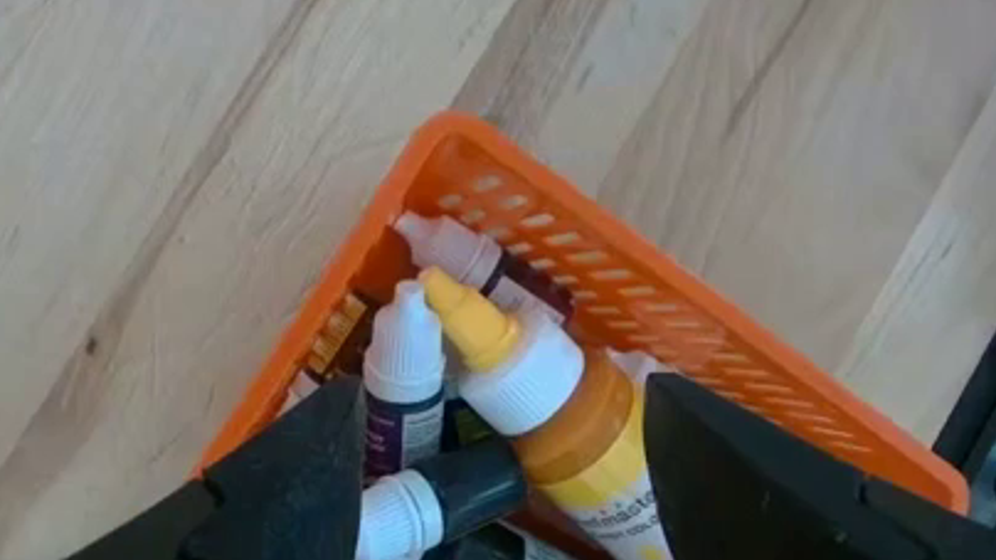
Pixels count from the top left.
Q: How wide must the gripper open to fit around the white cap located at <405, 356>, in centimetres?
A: 1.5 cm
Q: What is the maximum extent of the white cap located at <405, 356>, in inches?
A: 1.0 in
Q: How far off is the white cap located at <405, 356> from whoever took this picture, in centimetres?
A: 16.9 cm
